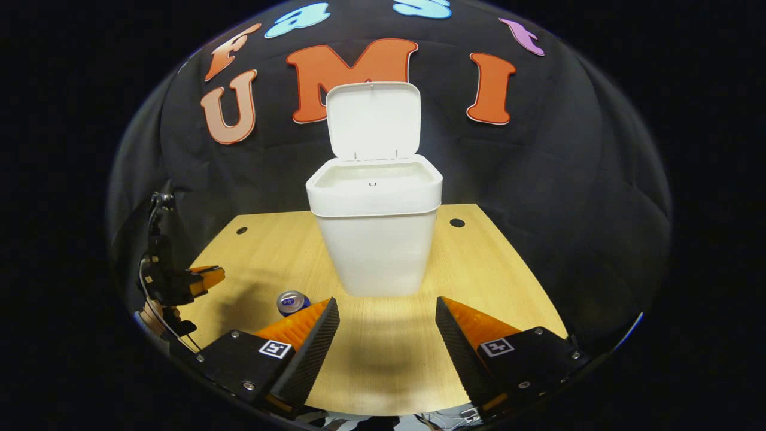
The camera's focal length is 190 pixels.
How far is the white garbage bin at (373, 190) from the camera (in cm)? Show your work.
Actual size ≈ 18.0 cm
Edges: (307, 189), (441, 189)
Apparent size = 441 - 307 = 134 px
Depth = focal length × actual size / apparent size = 190 × 18.0 / 134 = 25.5 cm
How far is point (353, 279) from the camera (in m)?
0.355
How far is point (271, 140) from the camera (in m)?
0.477
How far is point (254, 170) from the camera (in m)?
0.553
